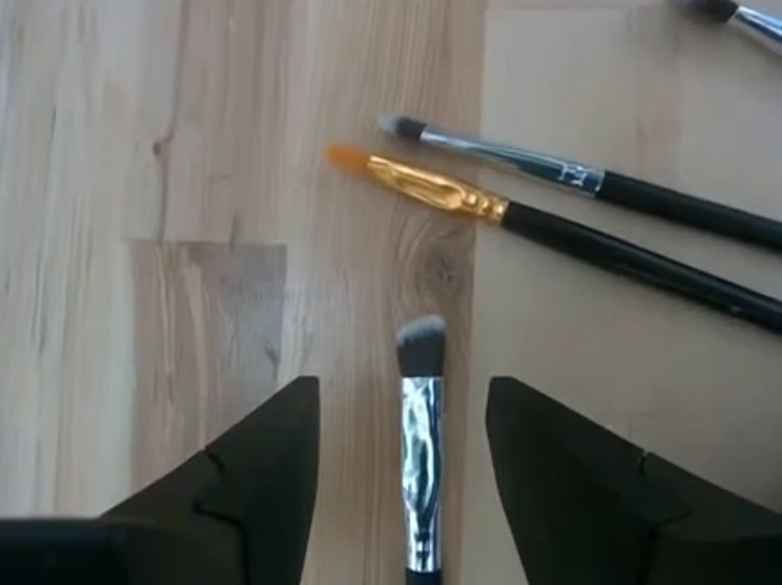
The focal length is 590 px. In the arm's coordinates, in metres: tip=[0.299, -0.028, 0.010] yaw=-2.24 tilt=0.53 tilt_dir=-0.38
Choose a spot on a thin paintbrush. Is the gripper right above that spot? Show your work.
Thin paintbrush: pixel (421, 450)
Where the gripper would land: (425, 393)
Error right in the picture ~ -0.001 m
Error up in the picture ~ -0.013 m
Picture right, in the arm's axes = (cos(yaw), sin(yaw)) = (cos(-2.24), sin(-2.24)) = (-0.620, -0.784)
Picture up, in the arm's axes = (-sin(yaw), cos(yaw)) = (0.784, -0.620)
Move = error right * picture right + error up * picture up = -0.001 * (-0.620, -0.784) + (-0.013) * (0.784, -0.620) = (-0.010, 0.009) m
Target = tip + move = (0.299, -0.028) + (-0.010, 0.009) = (0.289, -0.019) m
Distance to move = sqrt((-0.010)**2 + 0.009**2) = 0.013 m
Lined up (within 0.02 m)? 0.013 < 0.02, so yes
